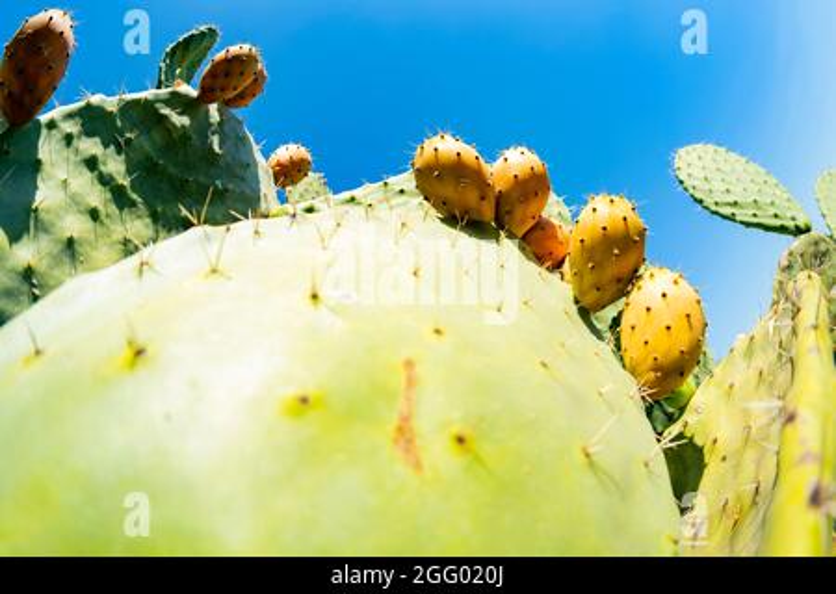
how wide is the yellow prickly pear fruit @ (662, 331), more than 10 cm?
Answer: No.
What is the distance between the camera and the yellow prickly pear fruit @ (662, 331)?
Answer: Roughly 66.2 cm.
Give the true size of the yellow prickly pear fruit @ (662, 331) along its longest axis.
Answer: Roughly 7.2 cm.
